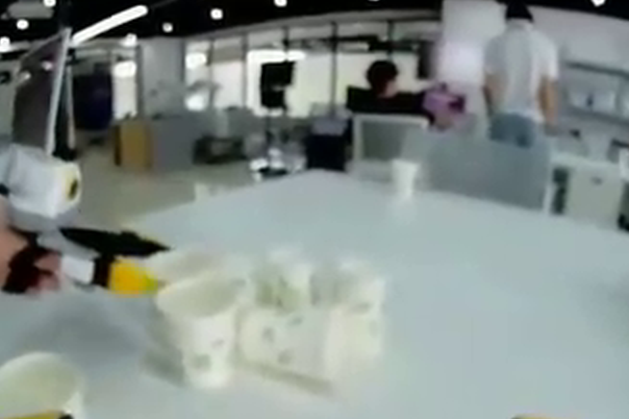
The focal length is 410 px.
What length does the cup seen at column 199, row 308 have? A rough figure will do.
Approximately 4 in
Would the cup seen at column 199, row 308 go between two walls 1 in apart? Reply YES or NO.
NO
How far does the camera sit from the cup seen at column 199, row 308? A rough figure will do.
Approximately 14 in
